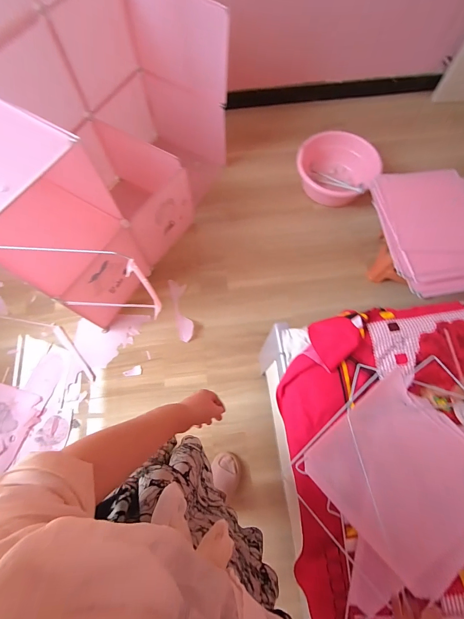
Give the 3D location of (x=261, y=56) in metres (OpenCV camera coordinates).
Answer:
(0.204, -1.752, 2.033)

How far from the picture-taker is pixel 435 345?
0.79 meters

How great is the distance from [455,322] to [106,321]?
1.26m

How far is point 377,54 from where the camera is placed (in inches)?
72.71

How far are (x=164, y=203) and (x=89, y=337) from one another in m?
0.68

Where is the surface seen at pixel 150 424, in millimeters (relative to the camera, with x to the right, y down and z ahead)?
(-109, 154, 394)

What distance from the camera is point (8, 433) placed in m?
1.22

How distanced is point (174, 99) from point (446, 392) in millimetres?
1710

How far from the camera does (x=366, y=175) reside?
5.180 feet

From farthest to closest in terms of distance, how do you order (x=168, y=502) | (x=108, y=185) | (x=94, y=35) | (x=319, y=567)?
1. (x=108, y=185)
2. (x=94, y=35)
3. (x=319, y=567)
4. (x=168, y=502)

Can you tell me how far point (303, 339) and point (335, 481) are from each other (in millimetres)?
343

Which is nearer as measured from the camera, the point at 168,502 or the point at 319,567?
the point at 168,502

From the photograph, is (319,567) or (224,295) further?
(224,295)

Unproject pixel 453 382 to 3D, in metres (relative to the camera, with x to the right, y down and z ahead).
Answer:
(0.568, 0.188, 0.752)

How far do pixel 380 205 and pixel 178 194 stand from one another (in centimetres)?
86.2

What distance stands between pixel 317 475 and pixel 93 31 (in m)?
1.70

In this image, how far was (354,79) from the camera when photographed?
1.94m

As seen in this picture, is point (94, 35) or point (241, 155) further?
point (241, 155)

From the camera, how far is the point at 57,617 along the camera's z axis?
13.0 centimetres

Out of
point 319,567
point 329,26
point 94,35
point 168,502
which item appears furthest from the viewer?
point 329,26

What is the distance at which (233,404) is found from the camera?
49.30 inches

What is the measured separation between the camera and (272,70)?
2.06m

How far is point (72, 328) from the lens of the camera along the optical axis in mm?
1359
